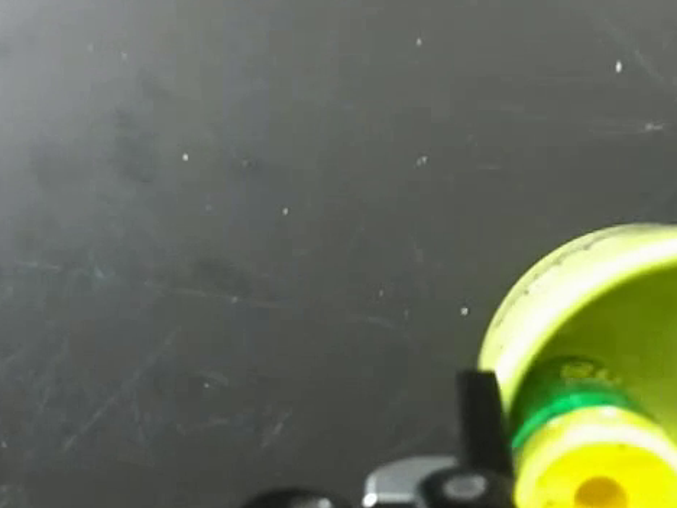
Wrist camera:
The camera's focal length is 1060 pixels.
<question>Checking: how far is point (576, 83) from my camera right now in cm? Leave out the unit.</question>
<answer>26.6</answer>
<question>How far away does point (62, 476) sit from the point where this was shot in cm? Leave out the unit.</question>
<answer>29.0</answer>
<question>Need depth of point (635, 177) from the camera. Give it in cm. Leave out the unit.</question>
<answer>26.5</answer>
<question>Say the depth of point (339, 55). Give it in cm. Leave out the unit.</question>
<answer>27.3</answer>
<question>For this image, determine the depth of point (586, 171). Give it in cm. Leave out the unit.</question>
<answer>26.7</answer>
